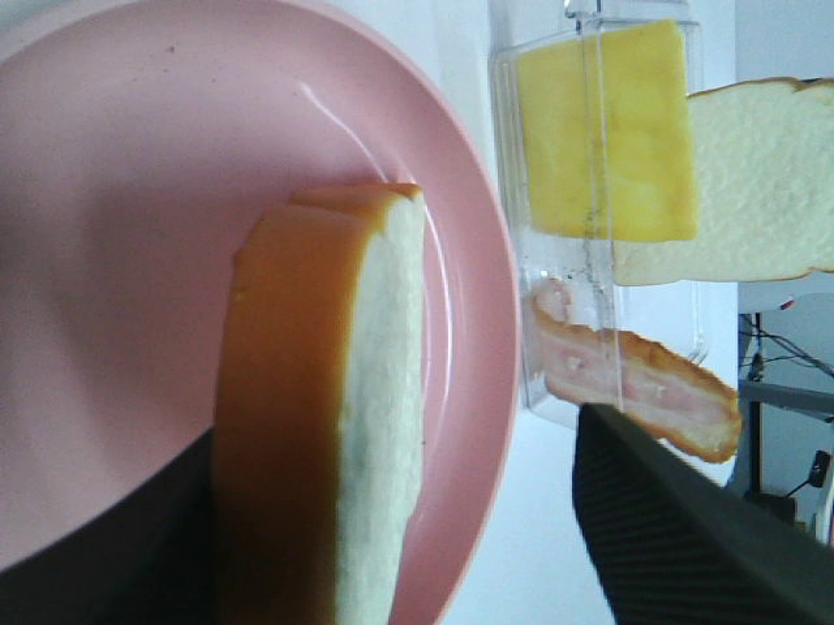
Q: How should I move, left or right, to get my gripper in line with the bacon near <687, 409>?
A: right
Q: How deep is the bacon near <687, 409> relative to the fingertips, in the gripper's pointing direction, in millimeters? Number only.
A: 120
